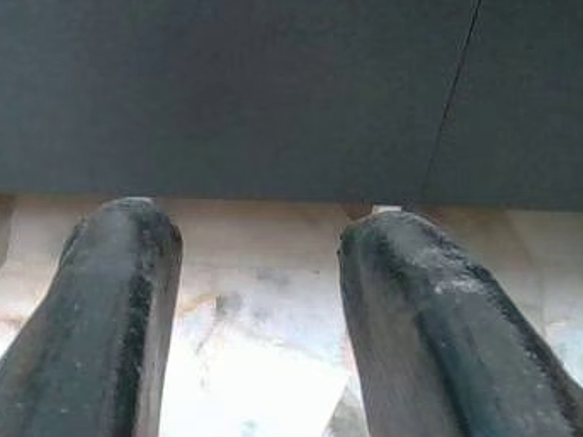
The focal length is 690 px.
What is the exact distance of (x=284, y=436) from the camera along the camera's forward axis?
0.929m

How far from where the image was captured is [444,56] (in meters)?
0.870

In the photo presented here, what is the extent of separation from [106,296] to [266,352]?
99.7 cm

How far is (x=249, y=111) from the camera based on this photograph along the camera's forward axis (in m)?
0.885

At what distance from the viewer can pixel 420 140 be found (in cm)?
93.7

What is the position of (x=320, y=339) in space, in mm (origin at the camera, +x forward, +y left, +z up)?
(1077, -41, -191)

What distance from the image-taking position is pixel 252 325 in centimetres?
108.4

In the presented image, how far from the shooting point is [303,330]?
1086 millimetres

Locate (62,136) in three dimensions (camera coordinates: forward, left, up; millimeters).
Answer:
(880, 308, 110)

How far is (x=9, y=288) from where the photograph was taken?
3.533ft

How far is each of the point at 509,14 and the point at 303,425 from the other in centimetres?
59.3

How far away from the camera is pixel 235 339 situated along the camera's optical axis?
105.8 centimetres

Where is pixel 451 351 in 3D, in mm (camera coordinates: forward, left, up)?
(65, -15, -13)

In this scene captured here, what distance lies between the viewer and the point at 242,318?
1.091 meters

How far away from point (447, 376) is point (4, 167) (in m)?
0.934
